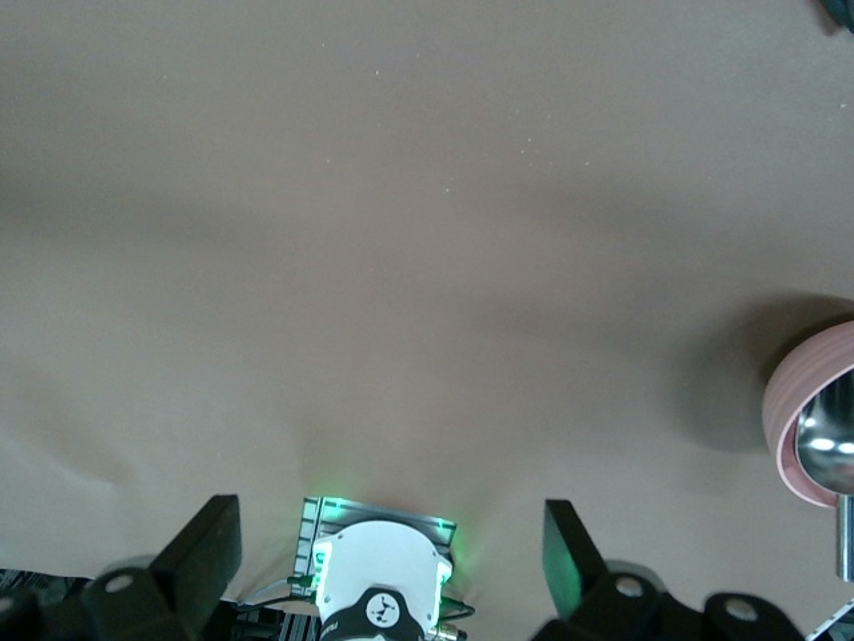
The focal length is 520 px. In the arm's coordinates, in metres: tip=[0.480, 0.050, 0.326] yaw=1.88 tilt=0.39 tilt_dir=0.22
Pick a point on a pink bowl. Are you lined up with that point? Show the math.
Pink bowl: at (822, 357)
Going straight down, the gripper lands at: (427, 207)
Gap right in the image ≈ 0.339 m
Gap up in the image ≈ -0.107 m
Image right, in the arm's axes = (cos(yaw), sin(yaw)) = (cos(1.88), sin(1.88)) = (-0.304, 0.953)
Image up, in the arm's axes = (-sin(yaw), cos(yaw)) = (-0.953, -0.304)
Move = gap right · image right + gap up · image up = 0.339 · (-0.304, 0.953) + (-0.107) · (-0.953, -0.304) = (-0.001, 0.356) m
Goal = tip + move = (0.480, 0.050) + (-0.001, 0.356) = (0.479, 0.406) m
Length of the move = √((-0.001)² + 0.356²) = 0.356 m
Lined up (within 0.02 m)? 0.356 ≥ 0.02, so no
